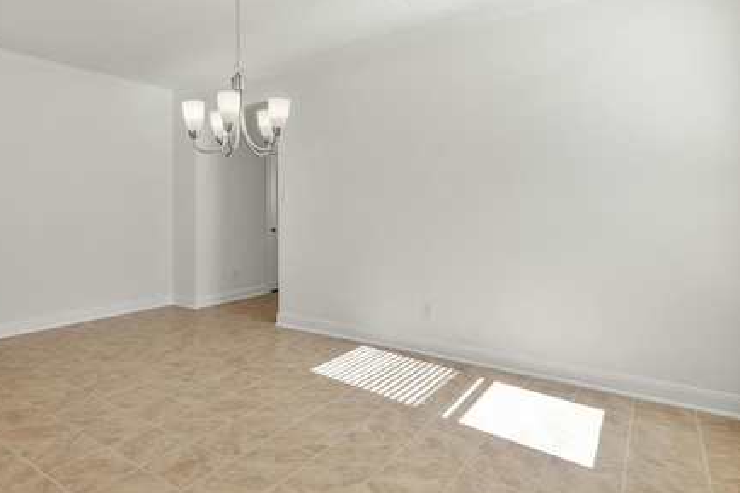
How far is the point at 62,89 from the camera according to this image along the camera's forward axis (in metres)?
4.71

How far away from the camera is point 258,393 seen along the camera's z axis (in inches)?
129

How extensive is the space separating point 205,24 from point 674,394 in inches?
169

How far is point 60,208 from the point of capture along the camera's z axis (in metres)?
4.78

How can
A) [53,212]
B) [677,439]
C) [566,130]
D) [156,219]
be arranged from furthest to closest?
1. [156,219]
2. [53,212]
3. [566,130]
4. [677,439]

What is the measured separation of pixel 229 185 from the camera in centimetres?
632

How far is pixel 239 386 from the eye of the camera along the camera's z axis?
3.39m

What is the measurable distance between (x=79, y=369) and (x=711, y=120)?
463 cm

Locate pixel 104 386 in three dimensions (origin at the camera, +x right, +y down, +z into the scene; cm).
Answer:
(-188, 98, 327)

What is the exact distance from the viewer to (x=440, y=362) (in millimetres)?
4089

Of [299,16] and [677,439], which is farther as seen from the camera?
[299,16]

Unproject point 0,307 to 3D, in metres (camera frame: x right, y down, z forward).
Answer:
(-3.59, 0.60, 4.32)

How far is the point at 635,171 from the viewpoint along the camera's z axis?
3.40m

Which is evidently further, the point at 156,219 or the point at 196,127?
the point at 156,219

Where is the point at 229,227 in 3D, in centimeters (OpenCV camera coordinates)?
(-191, -26, 635)

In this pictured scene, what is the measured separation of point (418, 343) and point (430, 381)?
26.9 inches

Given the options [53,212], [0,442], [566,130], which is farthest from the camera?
[53,212]

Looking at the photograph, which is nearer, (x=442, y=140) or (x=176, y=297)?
(x=442, y=140)

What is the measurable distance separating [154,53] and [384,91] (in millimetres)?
2302

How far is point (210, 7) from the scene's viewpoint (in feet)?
11.5

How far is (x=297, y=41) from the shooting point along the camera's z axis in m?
4.34

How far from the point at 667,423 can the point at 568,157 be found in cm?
173

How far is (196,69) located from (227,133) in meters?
2.90
